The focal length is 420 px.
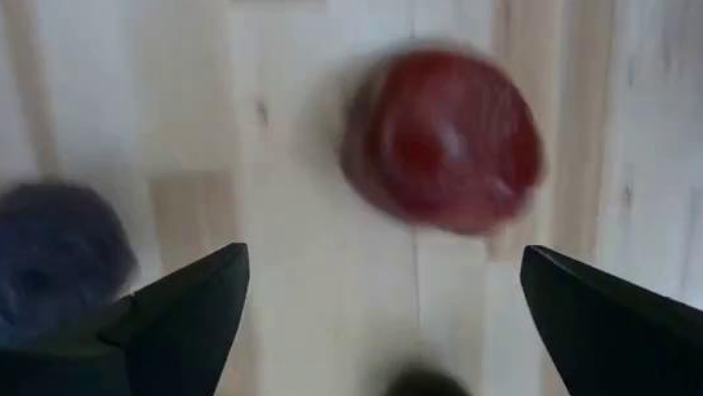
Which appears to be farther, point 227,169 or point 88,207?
point 227,169

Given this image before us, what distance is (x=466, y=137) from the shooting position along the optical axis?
165 mm

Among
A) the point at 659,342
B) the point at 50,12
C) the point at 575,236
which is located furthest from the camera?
the point at 575,236

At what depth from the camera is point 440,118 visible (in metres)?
0.163

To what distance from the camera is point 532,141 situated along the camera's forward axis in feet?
0.593

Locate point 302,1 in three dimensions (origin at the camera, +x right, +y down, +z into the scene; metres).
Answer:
(-0.022, -0.088, 0.186)

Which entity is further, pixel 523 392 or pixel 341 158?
pixel 523 392

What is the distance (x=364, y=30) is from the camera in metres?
0.196

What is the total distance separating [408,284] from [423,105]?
0.111m

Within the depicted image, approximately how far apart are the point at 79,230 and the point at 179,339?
0.108 meters

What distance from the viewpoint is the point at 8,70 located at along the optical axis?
162 millimetres

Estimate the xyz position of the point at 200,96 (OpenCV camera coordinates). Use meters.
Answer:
(-0.067, -0.045, 0.184)

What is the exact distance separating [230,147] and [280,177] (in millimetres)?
27

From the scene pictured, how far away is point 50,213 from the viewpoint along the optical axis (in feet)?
0.487

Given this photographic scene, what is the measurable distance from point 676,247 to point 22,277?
361 millimetres

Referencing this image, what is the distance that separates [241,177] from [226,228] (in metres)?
0.026

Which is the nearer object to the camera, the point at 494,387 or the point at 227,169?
the point at 227,169

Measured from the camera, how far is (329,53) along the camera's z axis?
19.4cm

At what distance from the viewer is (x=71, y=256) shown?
0.479ft

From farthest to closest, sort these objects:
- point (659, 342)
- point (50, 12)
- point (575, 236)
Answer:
point (575, 236) > point (50, 12) > point (659, 342)

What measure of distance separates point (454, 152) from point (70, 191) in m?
0.161

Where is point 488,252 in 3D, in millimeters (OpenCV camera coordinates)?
(79, 31, 244)

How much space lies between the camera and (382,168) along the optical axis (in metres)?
0.173
